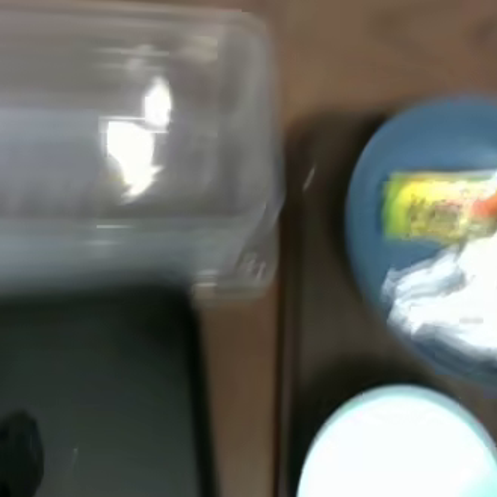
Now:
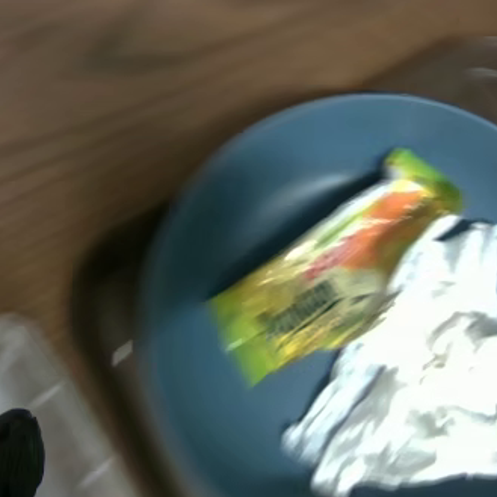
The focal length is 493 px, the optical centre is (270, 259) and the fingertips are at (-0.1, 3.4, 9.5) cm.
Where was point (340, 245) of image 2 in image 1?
[478, 191]
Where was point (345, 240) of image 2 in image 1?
[482, 190]
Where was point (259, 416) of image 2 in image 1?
[382, 256]
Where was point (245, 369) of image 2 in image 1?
[387, 228]
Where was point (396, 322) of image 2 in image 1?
[487, 249]
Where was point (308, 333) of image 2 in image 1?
[433, 229]
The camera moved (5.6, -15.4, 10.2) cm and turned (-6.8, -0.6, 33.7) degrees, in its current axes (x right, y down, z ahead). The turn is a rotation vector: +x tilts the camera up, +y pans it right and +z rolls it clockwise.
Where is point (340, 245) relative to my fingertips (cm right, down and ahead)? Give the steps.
Match in image 1: (478, 191)
Lens distortion: small
With the camera's turn undone = (478, 191) rotated by (6.8, 0.6, -33.7) degrees = (399, 22)
Parallax in y = 22 - 245 = -223 px
Pixels from centre = 22 - 259 = -237 px
Depth = (focal length · move down - pixels from centre · move ahead) / parallax = (493 · (-15.4) - (-237) · 10.2) / (-223) = (-7592.2 - (-2417.4)) / (-223) = -5174.8 / (-223) = 23.2 cm
Right of the camera = (x - centre x) · depth / focal length = (340 - 270) · 23.2 / 493 = 3.3 cm
Down from the camera = (y - centre y) · depth / focal length = (245 - 259) · 23.2 / 493 = -0.7 cm
Offset = (right, down, depth) - fingertips = (3.3, -0.7, 23.2) - (-0.1, 3.4, 9.5) = (3.4, -4.1, 13.7) cm
Between the fingers? no
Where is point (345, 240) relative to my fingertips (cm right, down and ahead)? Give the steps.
Match in image 1: (482, 190)
Lens distortion: small
With the camera's turn undone = (482, 190) rotated by (6.8, 0.6, -33.7) degrees = (402, 18)
Parallax in y = 18 - 240 = -222 px
Pixels from centre = 18 - 259 = -241 px
Depth = (focal length · move down - pixels from centre · move ahead) / parallax = (493 · (-15.4) - (-241) · 10.2) / (-222) = (-7592.2 - (-2458.2)) / (-222) = -5134 / (-222) = 23.1 cm
Right of the camera = (x - centre x) · depth / focal length = (345 - 270) · 23.1 / 493 = 3.5 cm
Down from the camera = (y - centre y) · depth / focal length = (240 - 259) · 23.1 / 493 = -0.9 cm
Offset = (right, down, depth) - fingertips = (3.5, -0.9, 23.1) - (-0.1, 3.4, 9.5) = (3.6, -4.3, 13.6) cm
Between the fingers? no
